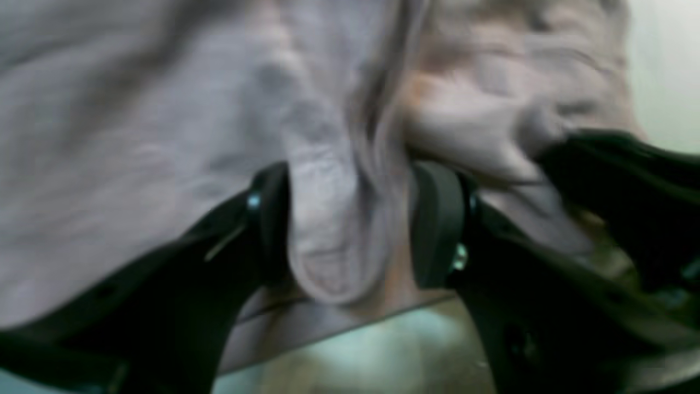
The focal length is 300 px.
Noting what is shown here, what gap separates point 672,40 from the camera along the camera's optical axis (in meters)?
0.28

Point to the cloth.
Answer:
(334, 241)

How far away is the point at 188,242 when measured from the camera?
69mm

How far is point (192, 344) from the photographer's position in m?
0.07

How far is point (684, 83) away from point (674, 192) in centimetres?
26.4

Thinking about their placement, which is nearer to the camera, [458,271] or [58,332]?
[58,332]

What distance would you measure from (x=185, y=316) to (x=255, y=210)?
0.03 metres

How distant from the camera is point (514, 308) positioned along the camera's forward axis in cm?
7.1

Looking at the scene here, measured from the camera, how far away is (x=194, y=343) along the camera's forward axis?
0.227 ft

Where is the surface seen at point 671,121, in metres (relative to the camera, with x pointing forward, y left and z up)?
(0.269, -0.291, 0.072)

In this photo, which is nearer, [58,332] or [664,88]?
[58,332]

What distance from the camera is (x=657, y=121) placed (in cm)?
26.2

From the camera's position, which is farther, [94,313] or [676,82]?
[676,82]

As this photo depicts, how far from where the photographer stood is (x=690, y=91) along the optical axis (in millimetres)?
283

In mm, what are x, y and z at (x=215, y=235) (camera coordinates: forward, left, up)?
(75, 36, -9)

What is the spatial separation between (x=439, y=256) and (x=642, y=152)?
12.7cm

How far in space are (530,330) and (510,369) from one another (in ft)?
0.05

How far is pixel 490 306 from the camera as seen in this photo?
8.0 centimetres
